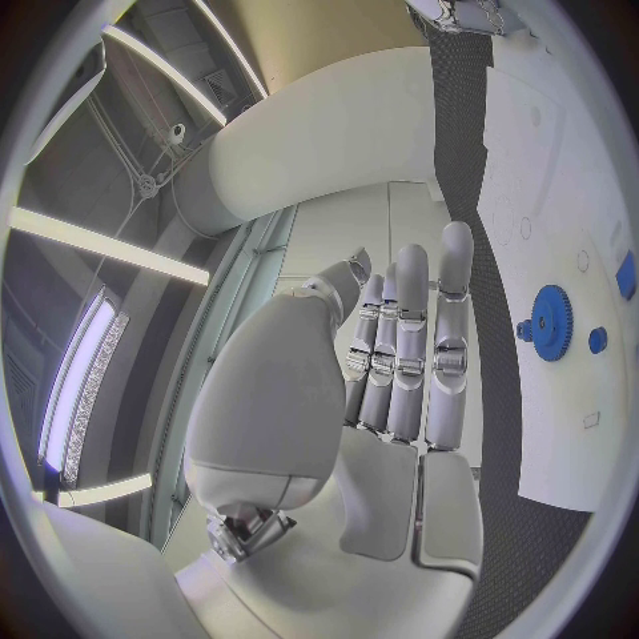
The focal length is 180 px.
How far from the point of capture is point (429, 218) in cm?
134.5

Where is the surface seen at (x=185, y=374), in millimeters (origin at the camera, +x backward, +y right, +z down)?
(-1330, -1245, 403)

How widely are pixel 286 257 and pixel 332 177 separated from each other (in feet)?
2.480

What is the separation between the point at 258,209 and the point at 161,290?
113.6 cm

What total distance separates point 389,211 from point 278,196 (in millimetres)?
1033

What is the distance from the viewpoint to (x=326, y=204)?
1.879m

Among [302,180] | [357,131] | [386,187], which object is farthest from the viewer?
[386,187]

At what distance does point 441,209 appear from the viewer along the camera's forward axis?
1349 millimetres

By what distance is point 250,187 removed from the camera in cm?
130.9

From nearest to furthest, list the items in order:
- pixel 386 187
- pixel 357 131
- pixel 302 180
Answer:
pixel 357 131, pixel 302 180, pixel 386 187

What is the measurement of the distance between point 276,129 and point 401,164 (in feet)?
3.045

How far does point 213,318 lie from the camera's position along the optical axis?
1.632 meters

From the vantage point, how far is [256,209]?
59.86 inches

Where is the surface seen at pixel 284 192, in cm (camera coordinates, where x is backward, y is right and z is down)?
(-136.2, -31.9, -87.4)

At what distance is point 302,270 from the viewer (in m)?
1.555

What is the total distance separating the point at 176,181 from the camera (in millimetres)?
1228

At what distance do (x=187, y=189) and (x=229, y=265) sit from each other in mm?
808

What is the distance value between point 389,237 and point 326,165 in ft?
2.276

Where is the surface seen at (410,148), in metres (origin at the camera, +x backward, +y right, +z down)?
(-0.939, 0.623, -0.961)

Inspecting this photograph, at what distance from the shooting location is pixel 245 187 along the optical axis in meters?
1.308

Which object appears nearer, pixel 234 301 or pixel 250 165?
pixel 250 165

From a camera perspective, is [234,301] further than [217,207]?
Yes

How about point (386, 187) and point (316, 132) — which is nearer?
point (316, 132)
